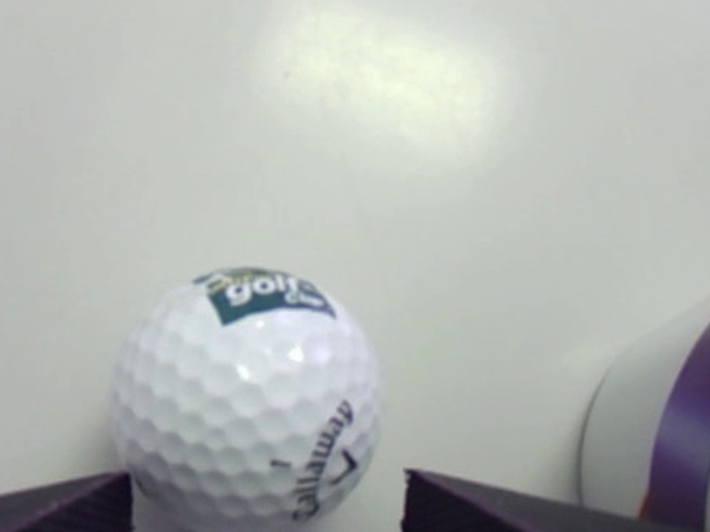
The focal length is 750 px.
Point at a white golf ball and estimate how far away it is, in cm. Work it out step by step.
Position in the image: (247, 385)
Opposite edges: (111, 403), (379, 403)
Size in the image = 379 − 111 = 268 px
True size ≈ 4.4 cm
Depth = focal length × true size ÷ size in the image = 750 × 4.4 ÷ 268 = 12.3 cm
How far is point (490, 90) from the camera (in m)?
0.164
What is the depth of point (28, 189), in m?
0.149
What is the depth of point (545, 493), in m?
0.143
